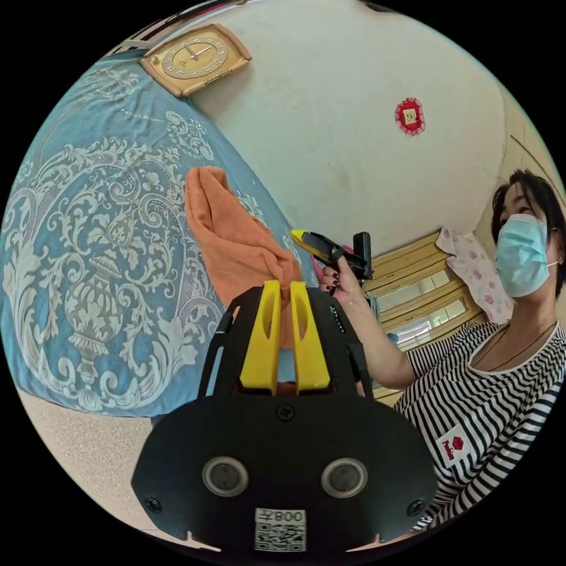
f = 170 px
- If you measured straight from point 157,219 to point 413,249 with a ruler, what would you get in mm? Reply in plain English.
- Close to 2801mm.
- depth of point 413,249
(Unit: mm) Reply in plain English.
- The camera is 2002mm from point 413,249.
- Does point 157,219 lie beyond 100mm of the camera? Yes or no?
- Yes
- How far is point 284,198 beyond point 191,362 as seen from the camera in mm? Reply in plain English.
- 1056mm, approximately.
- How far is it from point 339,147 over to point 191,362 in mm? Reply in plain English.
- Best guess: 1466mm.
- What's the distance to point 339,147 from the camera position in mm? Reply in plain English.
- Estimated at 922mm.
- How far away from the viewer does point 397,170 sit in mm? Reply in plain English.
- Point 397,170 sits about 1086mm away.
